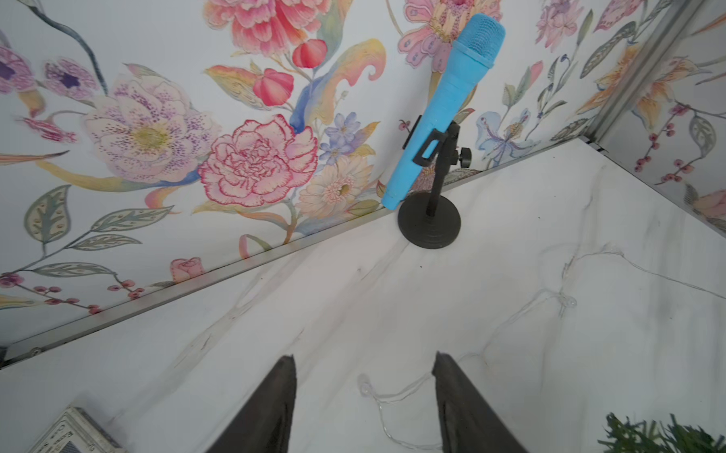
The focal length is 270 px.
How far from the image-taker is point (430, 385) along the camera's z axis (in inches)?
13.62

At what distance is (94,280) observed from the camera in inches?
15.22

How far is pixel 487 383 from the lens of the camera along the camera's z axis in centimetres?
34.5

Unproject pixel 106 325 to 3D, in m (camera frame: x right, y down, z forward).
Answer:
(-0.370, 0.134, 0.400)

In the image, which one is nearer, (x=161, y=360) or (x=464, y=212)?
(x=161, y=360)

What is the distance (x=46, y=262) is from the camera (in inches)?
13.42

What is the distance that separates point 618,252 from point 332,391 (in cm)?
50.0

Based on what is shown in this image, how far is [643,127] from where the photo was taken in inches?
22.55

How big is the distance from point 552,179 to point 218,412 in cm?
66.9

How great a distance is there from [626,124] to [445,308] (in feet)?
2.012

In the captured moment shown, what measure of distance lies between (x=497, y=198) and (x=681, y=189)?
404mm

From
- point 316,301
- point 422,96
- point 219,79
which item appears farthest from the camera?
point 316,301

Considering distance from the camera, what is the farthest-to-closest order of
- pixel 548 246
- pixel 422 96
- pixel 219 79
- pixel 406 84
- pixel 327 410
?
pixel 548 246 → pixel 422 96 → pixel 406 84 → pixel 327 410 → pixel 219 79

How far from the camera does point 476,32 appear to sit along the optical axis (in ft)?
0.845

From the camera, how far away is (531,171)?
21.87 inches

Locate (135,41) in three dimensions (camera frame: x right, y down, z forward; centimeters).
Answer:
(-19.3, -14.8, 22.8)

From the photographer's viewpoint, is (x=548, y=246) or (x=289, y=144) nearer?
(x=289, y=144)

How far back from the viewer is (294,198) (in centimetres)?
42.4

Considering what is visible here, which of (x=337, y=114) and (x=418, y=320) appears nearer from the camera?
(x=337, y=114)

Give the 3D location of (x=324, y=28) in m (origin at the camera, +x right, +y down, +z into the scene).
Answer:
(-0.040, -0.192, 0.275)

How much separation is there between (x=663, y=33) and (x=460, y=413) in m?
0.769

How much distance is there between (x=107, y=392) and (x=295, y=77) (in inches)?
16.97

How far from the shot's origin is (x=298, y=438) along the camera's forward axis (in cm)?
31.9
